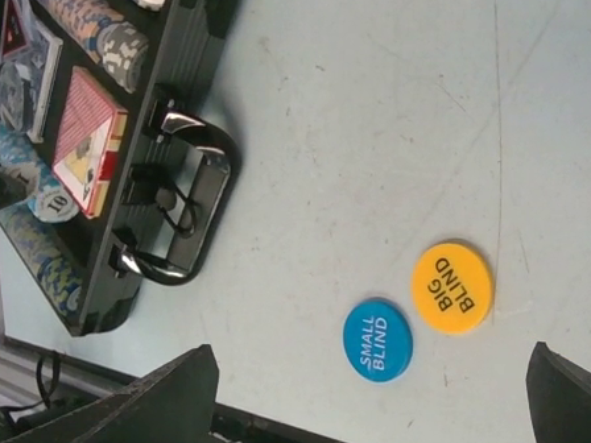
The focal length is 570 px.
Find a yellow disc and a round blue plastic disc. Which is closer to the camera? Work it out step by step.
Yellow disc: pixel (454, 286), depth ≈ 31.1 cm
Round blue plastic disc: pixel (376, 327), depth ≈ 34.7 cm
Comparison: 31.1 < 34.7
Answer: yellow disc
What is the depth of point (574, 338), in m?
0.279
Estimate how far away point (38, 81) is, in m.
0.457
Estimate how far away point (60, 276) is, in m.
0.475
